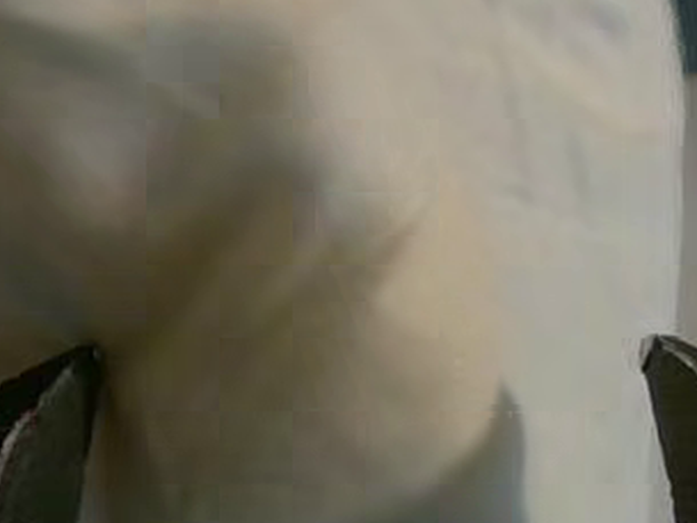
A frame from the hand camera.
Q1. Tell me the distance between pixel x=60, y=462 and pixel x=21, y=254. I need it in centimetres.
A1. 2.3 cm

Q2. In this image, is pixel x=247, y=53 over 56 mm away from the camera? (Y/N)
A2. Y

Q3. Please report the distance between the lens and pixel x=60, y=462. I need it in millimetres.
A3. 95 mm

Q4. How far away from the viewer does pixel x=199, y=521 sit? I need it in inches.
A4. 4.0 in

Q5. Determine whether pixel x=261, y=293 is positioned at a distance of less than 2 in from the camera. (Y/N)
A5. N

